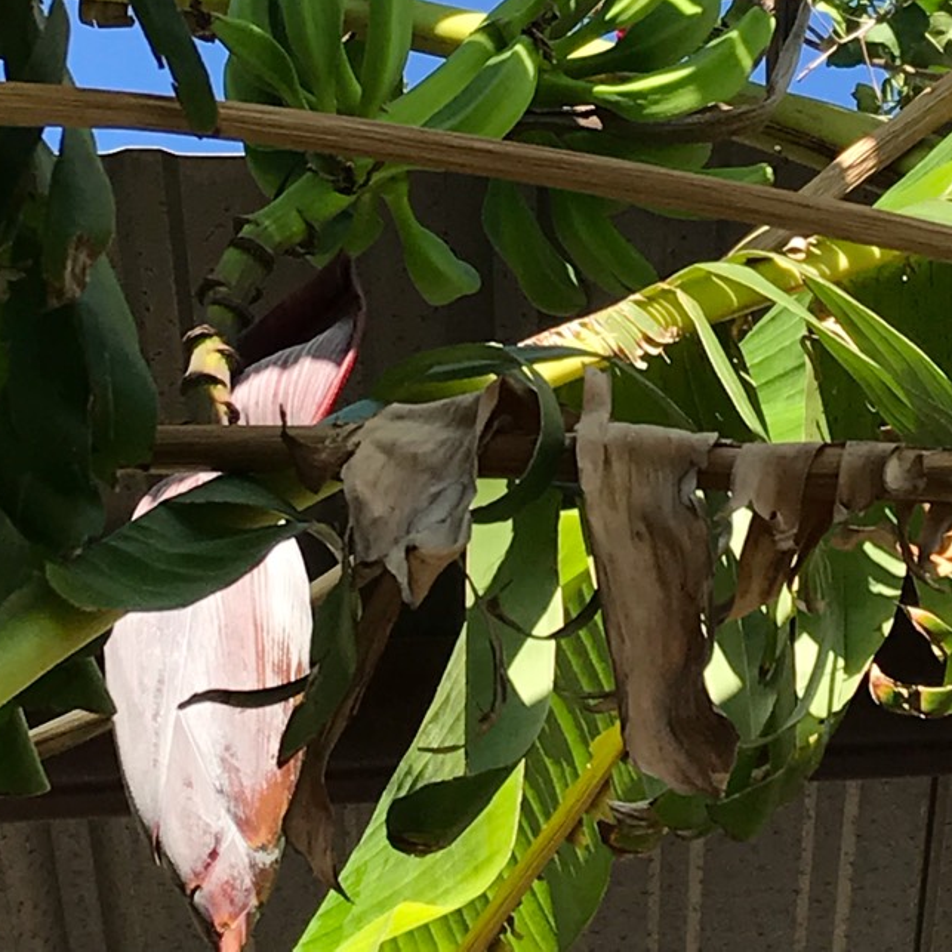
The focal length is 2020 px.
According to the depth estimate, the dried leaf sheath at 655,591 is 1.29 metres from the camera.
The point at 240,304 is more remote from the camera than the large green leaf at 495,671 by 0.35 metres.
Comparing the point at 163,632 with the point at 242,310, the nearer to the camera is the point at 163,632.
